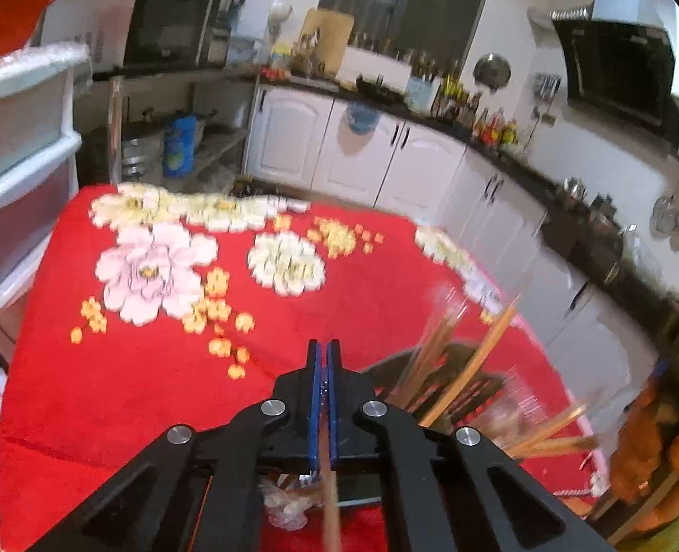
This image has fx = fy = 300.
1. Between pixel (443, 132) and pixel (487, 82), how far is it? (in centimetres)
Around 82.1 cm
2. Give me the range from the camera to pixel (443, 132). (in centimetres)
Around 152.5 cm
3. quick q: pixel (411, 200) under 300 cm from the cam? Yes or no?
Yes
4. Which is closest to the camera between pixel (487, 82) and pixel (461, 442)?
Pixel (461, 442)
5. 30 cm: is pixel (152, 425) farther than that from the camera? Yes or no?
No
